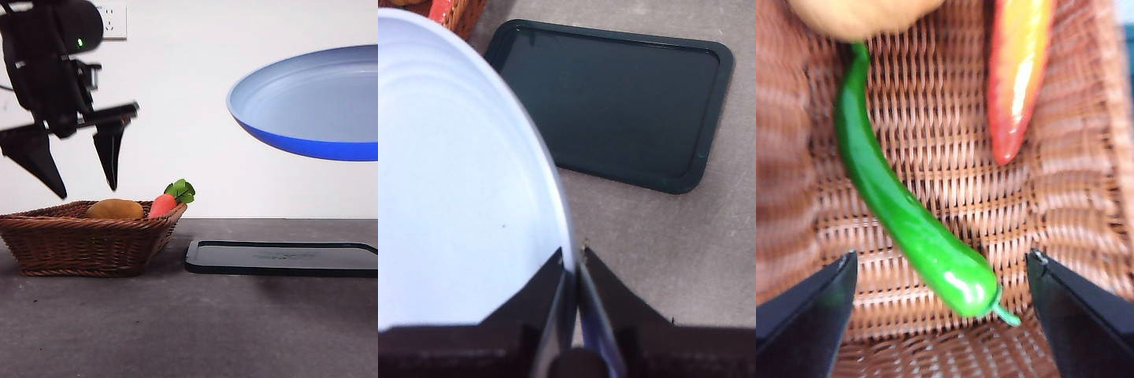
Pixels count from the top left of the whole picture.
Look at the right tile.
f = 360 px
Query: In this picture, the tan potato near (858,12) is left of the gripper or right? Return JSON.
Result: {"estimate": "left"}
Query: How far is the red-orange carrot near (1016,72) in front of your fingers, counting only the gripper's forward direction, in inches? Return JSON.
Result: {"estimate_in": 4.1}
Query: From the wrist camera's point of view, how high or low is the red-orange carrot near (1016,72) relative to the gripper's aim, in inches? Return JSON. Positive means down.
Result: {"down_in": -2.5}
